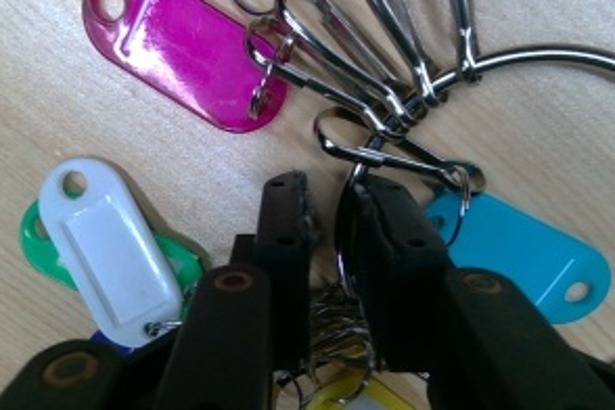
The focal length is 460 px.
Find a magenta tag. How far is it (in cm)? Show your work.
Location: (166, 36)
Edge pixels: (157, 88), (210, 4)
Span in the image = sqrt((210 - 157)**2 + (88 - 4)**2) = 99 px
Real span ~ 2.2 cm
Depth = focal length * real span / span in the image = 460 * 2.2 / 99 = 10.2 cm
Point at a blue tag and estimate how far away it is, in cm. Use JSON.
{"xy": [509, 243], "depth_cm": 10.3}
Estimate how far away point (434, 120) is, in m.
0.100
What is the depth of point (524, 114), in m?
0.098
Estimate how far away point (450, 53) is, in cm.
9.6
